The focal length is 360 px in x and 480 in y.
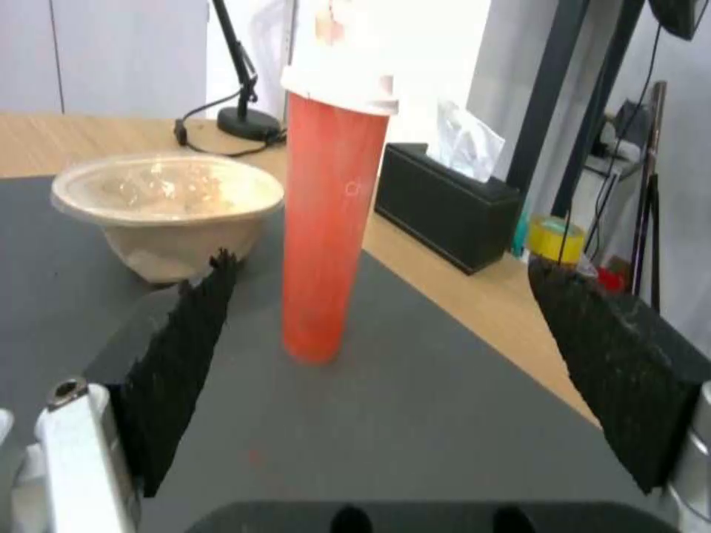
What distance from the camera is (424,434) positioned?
1.041 ft

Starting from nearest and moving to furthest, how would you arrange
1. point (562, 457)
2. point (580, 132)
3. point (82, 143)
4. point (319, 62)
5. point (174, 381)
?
point (174, 381)
point (319, 62)
point (562, 457)
point (82, 143)
point (580, 132)

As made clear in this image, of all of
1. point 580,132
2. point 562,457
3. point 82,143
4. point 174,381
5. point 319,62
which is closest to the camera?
point 174,381

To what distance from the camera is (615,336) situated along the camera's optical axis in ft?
0.29

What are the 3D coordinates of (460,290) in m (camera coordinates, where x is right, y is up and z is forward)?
(0.149, -0.028, 0.518)

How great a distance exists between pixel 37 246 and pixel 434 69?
0.64 m

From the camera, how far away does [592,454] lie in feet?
1.11

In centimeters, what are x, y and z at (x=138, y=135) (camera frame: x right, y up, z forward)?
(-41.9, 18.7, 68.5)

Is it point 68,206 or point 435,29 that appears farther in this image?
point 435,29

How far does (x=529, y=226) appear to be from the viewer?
2.827ft

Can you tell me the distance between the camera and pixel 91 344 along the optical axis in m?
0.31

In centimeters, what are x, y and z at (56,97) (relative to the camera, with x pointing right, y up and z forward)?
(-81.2, 34.0, 96.5)

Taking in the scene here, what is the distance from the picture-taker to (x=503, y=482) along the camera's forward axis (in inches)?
11.72

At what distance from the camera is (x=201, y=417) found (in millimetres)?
283

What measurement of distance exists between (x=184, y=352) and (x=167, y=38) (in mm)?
1245

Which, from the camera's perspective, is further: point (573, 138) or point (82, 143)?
point (573, 138)

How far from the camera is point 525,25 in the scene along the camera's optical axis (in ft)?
2.30

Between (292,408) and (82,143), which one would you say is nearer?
(292,408)

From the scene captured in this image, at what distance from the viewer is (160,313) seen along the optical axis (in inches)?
3.58

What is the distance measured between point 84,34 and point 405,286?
1045 millimetres

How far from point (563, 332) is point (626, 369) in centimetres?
2.2

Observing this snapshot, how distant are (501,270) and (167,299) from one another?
58.2 cm

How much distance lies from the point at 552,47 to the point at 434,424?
2.015 feet
